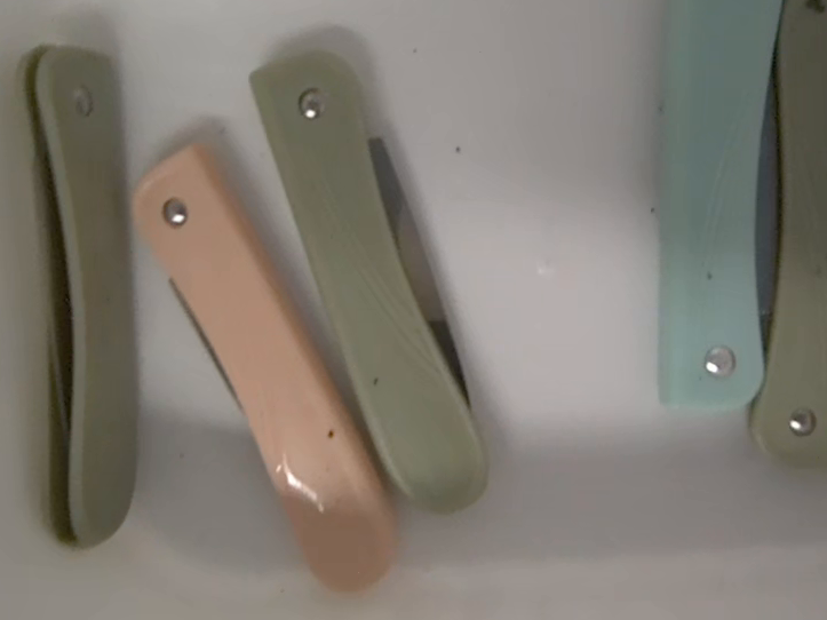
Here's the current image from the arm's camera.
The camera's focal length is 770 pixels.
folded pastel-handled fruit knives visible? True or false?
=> True
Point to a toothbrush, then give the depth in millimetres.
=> Not visible
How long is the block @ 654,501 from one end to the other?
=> Not found
